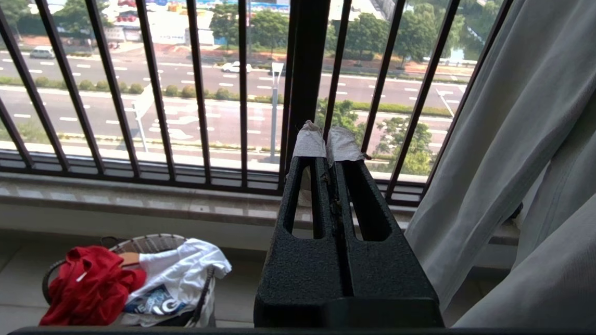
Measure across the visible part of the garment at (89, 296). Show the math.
Real size: about 16.9 cm
Edge pixels: (57, 276), (119, 314)
Apparent size = sqrt((119 - 57)^2 + (314 - 276)^2) = 73 px
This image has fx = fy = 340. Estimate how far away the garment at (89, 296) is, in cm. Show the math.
Depth = focal length * real size / apparent size = 340 * 16.9 / 73 = 78.7 cm
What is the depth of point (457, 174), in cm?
61.0
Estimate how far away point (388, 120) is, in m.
1.050
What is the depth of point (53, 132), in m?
1.097
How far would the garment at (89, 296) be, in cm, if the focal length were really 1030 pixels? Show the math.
Depth = focal length * real size / apparent size = 1030 * 16.9 / 73 = 238.5 cm
